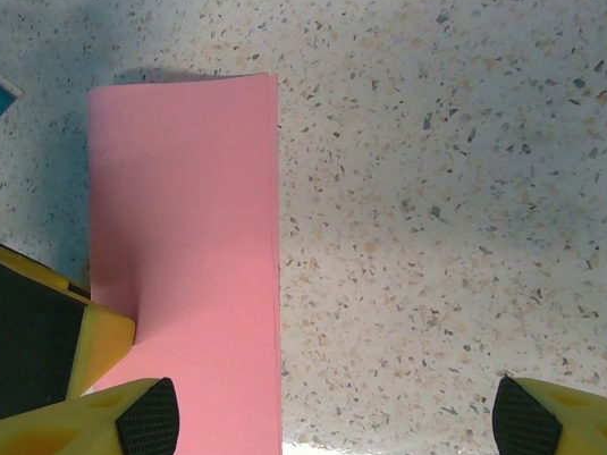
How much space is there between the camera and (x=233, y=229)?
19.3cm

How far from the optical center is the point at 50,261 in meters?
0.25

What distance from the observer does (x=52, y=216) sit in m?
0.25

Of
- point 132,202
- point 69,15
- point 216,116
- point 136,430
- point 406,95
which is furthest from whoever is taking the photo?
point 69,15

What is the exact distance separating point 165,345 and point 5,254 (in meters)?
0.08

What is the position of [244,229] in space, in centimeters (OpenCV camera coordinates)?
(-2.5, 0.1, 19.0)

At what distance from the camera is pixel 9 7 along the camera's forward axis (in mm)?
275

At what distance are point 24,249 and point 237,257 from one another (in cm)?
15.0

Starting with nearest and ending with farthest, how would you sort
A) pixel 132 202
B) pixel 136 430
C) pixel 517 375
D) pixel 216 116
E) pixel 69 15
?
pixel 136 430
pixel 517 375
pixel 216 116
pixel 132 202
pixel 69 15

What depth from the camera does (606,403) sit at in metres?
0.07

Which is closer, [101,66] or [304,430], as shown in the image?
[304,430]

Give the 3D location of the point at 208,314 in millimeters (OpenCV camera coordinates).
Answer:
(-42, 39, 198)

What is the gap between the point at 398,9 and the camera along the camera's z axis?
161 millimetres

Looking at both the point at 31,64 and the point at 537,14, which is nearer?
the point at 537,14

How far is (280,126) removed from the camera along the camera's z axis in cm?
18.3

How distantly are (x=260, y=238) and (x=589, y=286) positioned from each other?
12.0 centimetres

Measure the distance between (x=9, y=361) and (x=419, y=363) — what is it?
13.6 cm

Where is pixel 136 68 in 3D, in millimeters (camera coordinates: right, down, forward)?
(-82, -78, 223)

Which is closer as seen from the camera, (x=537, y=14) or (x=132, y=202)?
(x=537, y=14)

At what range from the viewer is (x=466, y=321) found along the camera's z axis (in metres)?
0.15

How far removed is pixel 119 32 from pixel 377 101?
0.15m

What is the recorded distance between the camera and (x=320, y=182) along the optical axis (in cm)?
17.4

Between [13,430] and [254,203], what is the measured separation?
0.416ft
